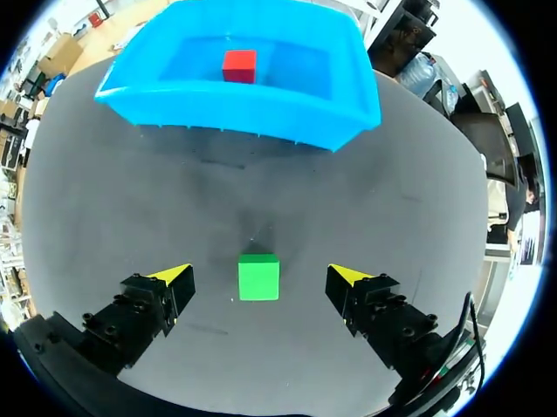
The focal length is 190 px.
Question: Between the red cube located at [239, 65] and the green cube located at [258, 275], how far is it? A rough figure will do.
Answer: 17 centimeters

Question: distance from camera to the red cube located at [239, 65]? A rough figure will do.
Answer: 12 centimeters

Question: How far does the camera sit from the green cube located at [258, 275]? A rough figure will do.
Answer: 12 centimeters

